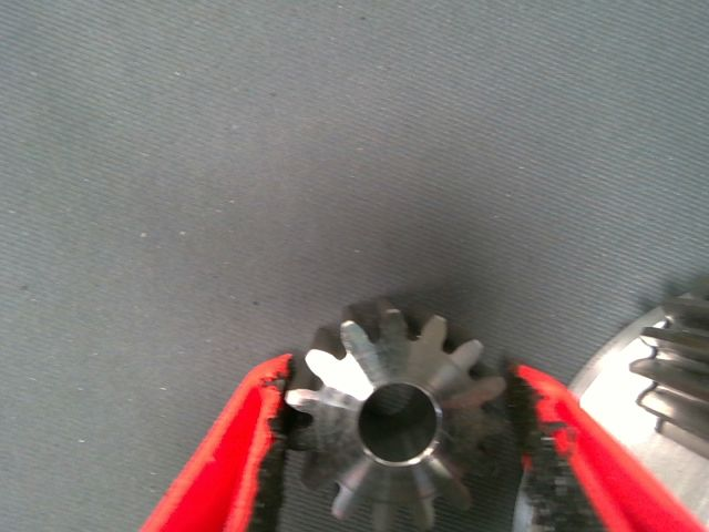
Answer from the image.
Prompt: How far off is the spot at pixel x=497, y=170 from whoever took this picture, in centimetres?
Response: 10.3 cm

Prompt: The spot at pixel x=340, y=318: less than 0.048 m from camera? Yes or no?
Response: no

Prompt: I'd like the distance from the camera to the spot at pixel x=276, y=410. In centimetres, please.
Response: 7.7 cm

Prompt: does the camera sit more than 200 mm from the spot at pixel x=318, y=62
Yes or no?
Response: no

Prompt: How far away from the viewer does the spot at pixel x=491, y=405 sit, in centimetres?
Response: 8.4 cm

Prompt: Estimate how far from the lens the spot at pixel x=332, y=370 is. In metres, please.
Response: 0.076 m

